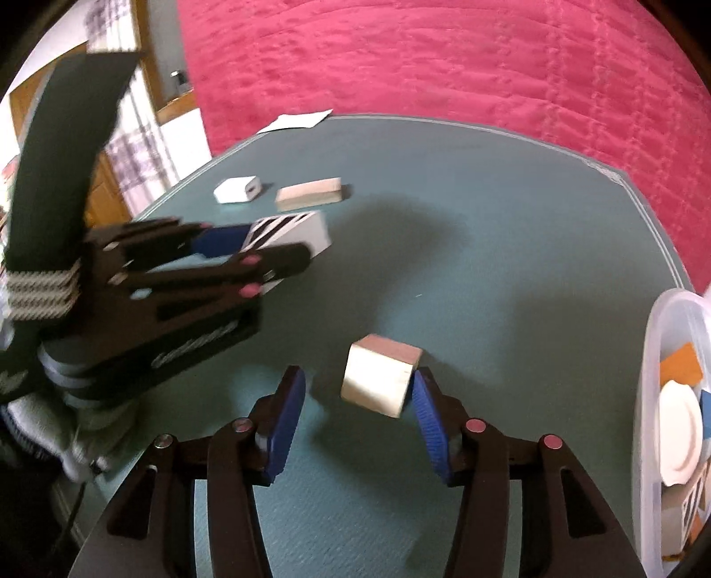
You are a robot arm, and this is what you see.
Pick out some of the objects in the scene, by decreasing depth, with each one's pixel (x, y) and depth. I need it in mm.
1. white paper: [309, 120], 487 mm
2. small white block: [241, 189], 260 mm
3. rectangular wooden block: [325, 191], 234 mm
4. small white block: [309, 228], 155 mm
5. small white block: [379, 370], 118 mm

